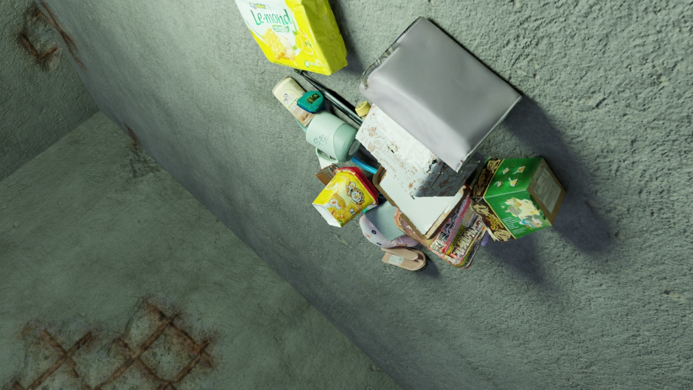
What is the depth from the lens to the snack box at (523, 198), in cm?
80.5
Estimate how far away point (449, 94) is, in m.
0.688
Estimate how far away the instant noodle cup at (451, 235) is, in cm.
97.4
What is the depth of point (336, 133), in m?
1.088
